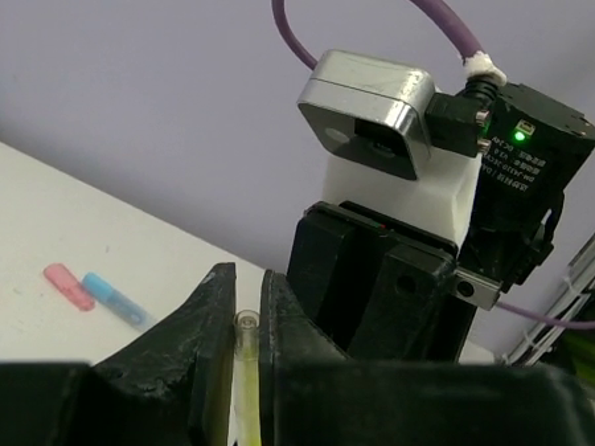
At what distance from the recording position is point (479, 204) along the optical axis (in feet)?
0.792

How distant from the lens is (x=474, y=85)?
0.171 metres

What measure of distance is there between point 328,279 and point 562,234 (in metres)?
0.664

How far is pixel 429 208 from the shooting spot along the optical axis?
0.615 feet

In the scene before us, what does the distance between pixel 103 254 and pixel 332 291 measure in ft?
1.964

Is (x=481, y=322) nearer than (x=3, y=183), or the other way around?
(x=3, y=183)

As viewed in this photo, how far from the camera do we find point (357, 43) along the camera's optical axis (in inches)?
27.19

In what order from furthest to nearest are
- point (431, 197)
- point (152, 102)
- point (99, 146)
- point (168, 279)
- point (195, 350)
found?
point (99, 146) > point (152, 102) > point (168, 279) > point (431, 197) > point (195, 350)

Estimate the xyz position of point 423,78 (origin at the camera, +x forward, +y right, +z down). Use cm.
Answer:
(16.2, 3.9, -4.4)

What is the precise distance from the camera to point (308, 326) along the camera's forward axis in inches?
3.93

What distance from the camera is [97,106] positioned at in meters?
0.825

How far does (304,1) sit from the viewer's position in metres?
0.682

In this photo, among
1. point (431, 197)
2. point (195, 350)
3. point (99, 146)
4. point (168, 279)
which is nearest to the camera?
point (195, 350)

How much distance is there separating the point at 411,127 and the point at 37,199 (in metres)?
0.741

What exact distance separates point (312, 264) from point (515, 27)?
0.571 metres

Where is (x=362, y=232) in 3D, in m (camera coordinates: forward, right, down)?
(0.193, 0.024, 0.003)

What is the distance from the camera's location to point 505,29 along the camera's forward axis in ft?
2.109

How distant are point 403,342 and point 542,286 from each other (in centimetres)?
69.5

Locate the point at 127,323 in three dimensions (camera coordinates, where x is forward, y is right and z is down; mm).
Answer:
(637, -212, 125)

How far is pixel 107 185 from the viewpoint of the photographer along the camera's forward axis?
88.9 centimetres

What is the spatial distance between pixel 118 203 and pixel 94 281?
0.685 ft

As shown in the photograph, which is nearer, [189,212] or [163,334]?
[163,334]
